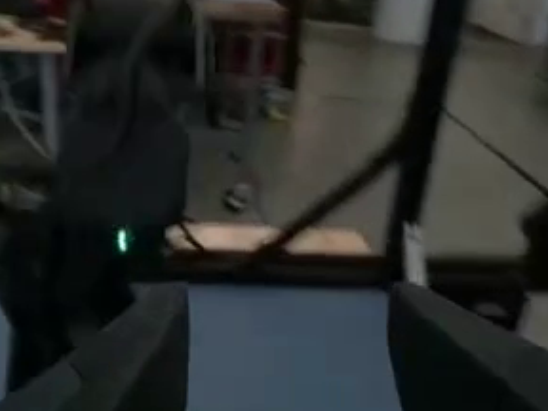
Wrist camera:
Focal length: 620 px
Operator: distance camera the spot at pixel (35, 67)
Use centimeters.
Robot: 335.0 cm.
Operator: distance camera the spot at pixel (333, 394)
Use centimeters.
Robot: 69.2 cm.
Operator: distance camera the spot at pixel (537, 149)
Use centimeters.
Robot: 436.1 cm.
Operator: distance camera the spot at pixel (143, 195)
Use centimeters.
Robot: 27.9 cm.
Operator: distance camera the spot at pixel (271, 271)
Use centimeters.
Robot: 89.8 cm.
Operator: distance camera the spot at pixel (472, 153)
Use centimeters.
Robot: 415.3 cm.
